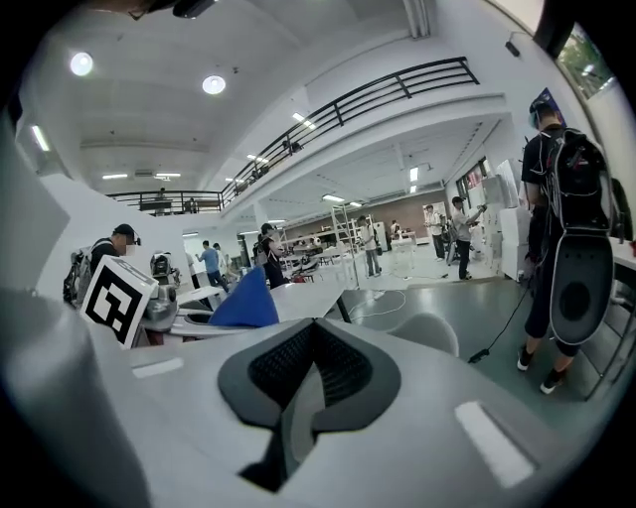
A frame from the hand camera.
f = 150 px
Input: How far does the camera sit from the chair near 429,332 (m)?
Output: It's roughly 0.35 m from the lens.
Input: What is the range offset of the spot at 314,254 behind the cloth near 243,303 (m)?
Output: About 2.98 m further away.
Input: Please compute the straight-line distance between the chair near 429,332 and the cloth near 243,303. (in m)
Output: I get 0.49 m.
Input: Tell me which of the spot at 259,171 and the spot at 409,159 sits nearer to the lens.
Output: Going with the spot at 409,159.
